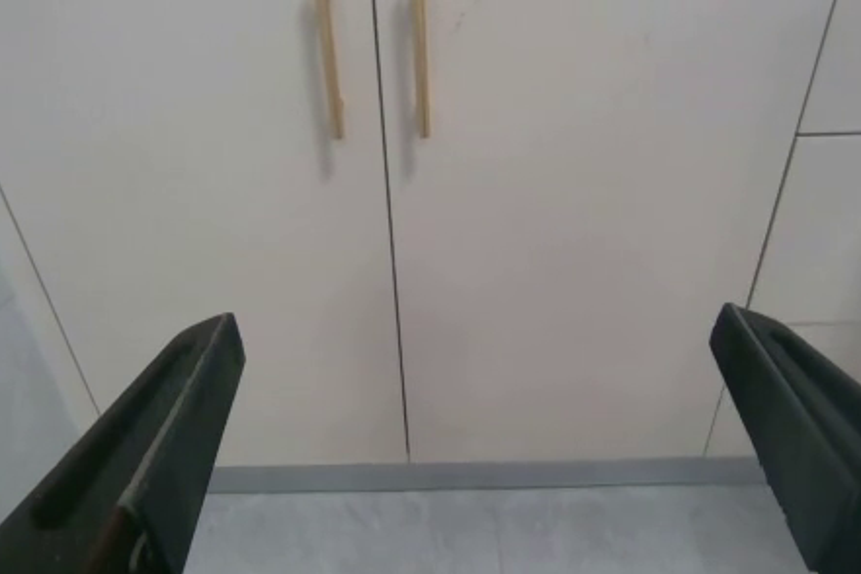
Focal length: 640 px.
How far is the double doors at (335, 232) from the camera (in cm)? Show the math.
Actual size ≈ 81.5 cm
Edge pixels: (20, 232), (766, 232)
Size in pixels = 766 − 20 = 746 px
Depth = focal length × actual size ÷ size in pixels = 640 × 81.5 ÷ 746 = 69.9 cm
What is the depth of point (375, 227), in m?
0.69
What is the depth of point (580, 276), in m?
0.74
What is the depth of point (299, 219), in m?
0.68
